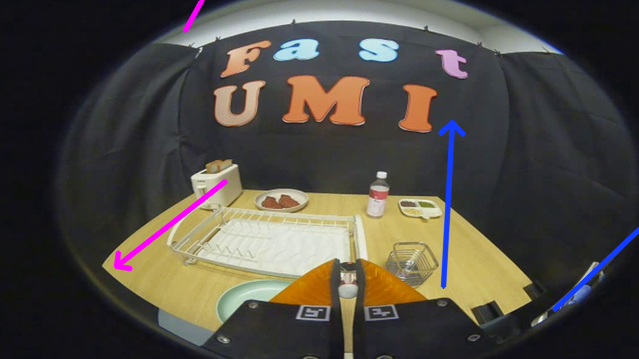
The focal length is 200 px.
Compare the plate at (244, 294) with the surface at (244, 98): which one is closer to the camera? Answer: the plate at (244, 294)
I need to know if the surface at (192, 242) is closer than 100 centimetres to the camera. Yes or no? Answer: yes
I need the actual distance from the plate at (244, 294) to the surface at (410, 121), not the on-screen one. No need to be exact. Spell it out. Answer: eighty-six centimetres
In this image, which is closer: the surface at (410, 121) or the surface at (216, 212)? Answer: the surface at (216, 212)
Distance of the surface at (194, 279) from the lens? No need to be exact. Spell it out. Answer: thirty-three centimetres
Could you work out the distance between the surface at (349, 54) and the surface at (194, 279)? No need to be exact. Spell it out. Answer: ninety-nine centimetres
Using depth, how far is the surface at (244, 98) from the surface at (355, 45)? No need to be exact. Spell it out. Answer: fifty-five centimetres
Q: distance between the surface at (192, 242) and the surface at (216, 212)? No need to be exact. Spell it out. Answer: thirteen centimetres
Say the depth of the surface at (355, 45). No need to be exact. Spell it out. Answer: sixty-five centimetres
